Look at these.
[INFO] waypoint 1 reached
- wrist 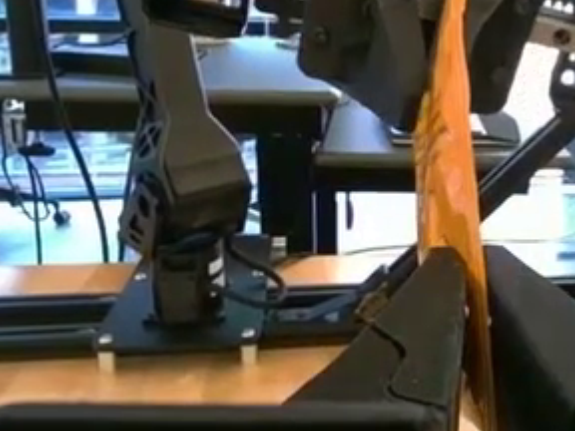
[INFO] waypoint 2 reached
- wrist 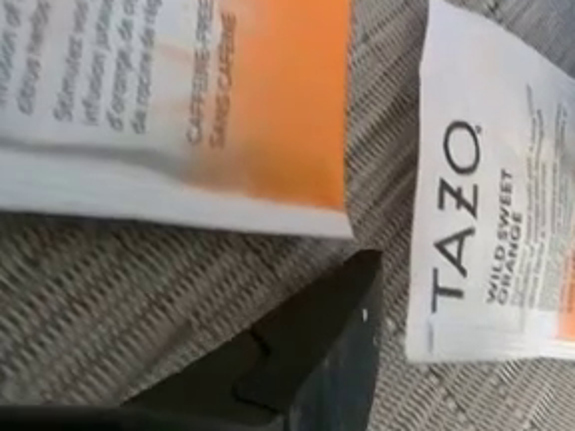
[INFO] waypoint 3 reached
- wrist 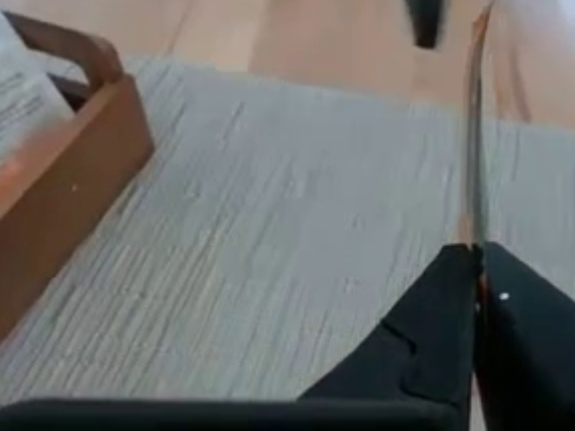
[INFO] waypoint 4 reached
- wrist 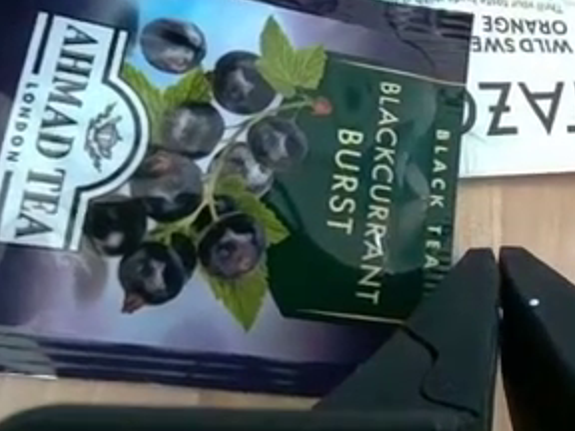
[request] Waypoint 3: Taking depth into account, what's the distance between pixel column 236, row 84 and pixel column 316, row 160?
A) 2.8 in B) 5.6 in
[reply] A
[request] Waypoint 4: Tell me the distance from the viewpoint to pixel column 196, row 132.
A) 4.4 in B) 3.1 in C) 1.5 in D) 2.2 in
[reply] A
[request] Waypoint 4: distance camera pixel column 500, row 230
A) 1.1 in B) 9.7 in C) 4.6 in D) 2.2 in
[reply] C
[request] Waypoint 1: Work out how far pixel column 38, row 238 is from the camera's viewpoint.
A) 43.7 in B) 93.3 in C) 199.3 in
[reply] B
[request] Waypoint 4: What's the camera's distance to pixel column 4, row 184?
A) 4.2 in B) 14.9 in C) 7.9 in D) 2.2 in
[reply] A
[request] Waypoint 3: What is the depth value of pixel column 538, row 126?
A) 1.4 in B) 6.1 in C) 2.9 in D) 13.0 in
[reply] D
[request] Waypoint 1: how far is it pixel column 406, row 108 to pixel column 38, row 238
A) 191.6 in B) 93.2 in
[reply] B
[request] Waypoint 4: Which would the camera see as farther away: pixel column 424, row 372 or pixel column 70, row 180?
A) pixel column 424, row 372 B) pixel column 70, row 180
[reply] B
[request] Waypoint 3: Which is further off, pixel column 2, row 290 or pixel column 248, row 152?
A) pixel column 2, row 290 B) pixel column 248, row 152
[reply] B
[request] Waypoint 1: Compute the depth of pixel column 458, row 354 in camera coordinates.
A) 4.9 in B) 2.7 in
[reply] B
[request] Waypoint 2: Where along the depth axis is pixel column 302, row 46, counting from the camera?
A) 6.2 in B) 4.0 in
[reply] B
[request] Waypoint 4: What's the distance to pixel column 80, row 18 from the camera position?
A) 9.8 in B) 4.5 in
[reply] B
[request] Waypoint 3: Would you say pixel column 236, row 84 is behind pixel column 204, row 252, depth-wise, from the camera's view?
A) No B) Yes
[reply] B
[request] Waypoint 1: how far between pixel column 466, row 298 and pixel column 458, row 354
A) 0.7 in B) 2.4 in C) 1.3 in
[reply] A
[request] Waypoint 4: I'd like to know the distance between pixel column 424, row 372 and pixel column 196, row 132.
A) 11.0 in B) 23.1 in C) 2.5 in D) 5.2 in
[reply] C
